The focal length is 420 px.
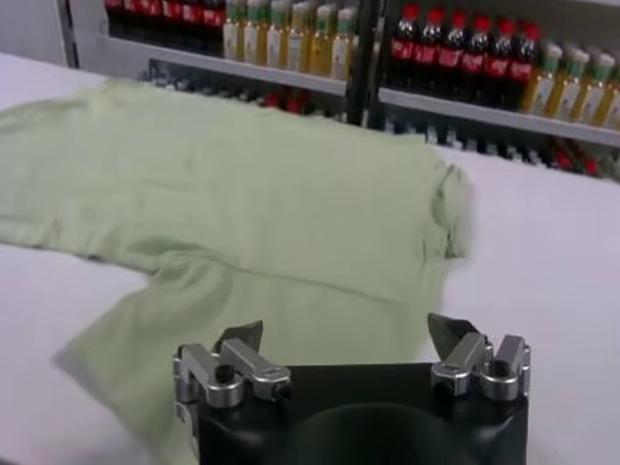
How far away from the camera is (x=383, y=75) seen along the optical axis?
127.4 cm

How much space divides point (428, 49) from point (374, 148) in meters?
0.816

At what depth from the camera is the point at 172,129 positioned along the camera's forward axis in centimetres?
56.8

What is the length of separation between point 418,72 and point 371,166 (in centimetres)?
88.2

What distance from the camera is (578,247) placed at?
0.418m

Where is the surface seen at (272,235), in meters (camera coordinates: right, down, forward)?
(-0.033, 0.003, 0.377)

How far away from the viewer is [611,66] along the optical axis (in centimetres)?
112.4

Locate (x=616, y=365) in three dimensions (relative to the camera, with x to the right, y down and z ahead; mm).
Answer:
(216, 94, 277)

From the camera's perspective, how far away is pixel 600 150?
145.3cm

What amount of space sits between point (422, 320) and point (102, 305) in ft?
0.719

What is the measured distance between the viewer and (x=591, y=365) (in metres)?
0.275

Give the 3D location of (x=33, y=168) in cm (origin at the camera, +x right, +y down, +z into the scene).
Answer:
(-27.5, -6.3, 43.4)

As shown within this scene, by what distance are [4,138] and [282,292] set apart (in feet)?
1.295

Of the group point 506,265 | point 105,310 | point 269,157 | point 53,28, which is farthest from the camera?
point 53,28

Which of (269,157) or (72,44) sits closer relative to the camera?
(269,157)

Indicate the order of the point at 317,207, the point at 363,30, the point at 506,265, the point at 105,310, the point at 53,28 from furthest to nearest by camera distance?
1. the point at 53,28
2. the point at 363,30
3. the point at 317,207
4. the point at 506,265
5. the point at 105,310

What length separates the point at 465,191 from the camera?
504 mm

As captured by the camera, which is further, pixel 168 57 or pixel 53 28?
pixel 53 28

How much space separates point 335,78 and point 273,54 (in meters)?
0.217

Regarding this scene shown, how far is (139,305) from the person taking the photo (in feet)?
0.922

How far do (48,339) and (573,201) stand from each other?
22.39 inches

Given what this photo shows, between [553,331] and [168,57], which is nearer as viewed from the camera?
[553,331]

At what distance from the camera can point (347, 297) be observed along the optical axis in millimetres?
317
